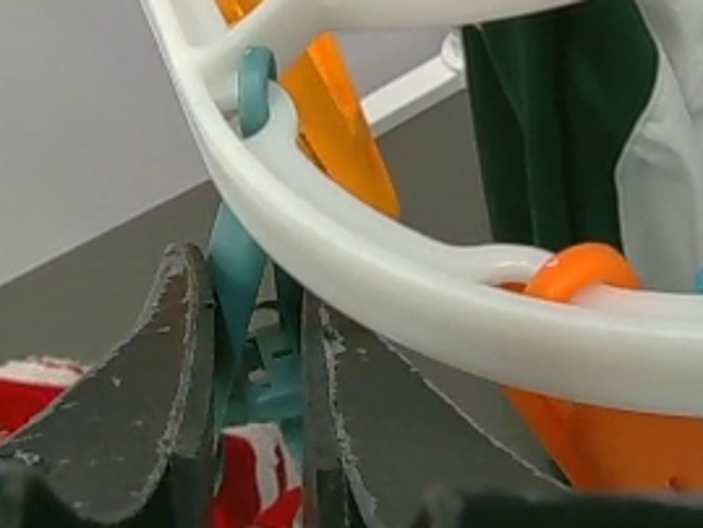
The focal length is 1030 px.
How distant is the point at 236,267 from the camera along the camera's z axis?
130 millimetres

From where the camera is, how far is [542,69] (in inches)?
14.28

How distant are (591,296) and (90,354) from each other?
2.567ft

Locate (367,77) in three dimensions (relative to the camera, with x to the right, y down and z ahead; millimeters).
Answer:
(13, -160, 864)

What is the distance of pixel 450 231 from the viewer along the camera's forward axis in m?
0.775

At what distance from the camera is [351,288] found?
114mm

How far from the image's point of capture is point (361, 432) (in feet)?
0.281

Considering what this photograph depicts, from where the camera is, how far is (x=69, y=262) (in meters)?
0.924

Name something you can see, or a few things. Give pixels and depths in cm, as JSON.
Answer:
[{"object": "teal peg", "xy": [236, 262], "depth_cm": 13.1}]

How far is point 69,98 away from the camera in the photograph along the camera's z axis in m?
0.805

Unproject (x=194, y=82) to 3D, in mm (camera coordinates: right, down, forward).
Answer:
(-21, -24, 135)

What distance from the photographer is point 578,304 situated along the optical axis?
0.111 metres

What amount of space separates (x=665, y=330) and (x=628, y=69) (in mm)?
266

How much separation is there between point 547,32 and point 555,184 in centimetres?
7.0

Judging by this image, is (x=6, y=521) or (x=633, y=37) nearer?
(x=6, y=521)

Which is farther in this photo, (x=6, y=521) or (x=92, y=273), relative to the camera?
(x=92, y=273)

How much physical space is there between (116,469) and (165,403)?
1.5 centimetres
